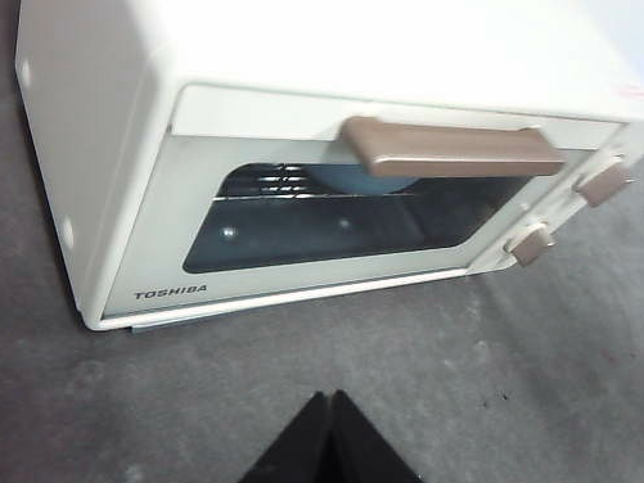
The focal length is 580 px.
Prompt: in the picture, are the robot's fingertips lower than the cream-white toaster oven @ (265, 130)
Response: yes

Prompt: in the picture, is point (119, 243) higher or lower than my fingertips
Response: higher

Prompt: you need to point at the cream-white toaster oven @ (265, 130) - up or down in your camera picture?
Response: up

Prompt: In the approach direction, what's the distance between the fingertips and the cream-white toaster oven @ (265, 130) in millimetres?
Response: 131

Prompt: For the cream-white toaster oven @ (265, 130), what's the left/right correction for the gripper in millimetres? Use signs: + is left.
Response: 27

